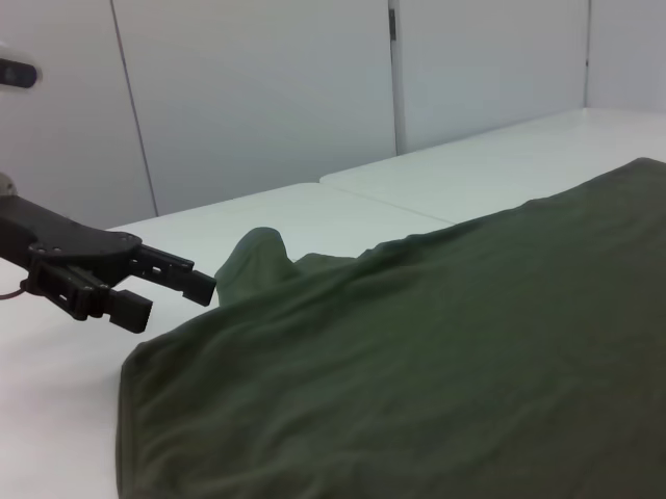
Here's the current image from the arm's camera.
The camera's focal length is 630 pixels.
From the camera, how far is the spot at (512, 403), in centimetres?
Roughly 35.1 cm
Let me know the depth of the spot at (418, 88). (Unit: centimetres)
Roughly 98.0 cm
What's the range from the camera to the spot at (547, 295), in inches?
Roughly 18.6 in
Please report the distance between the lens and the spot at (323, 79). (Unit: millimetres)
Roughly 895 mm
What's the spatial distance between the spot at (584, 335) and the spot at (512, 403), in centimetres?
Roughly 9.4 cm
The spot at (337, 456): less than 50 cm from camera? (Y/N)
Y
